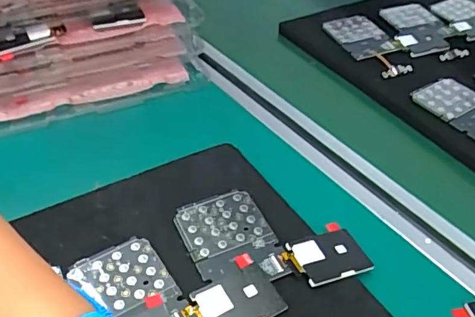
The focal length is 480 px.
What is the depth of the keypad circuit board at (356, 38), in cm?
51.4
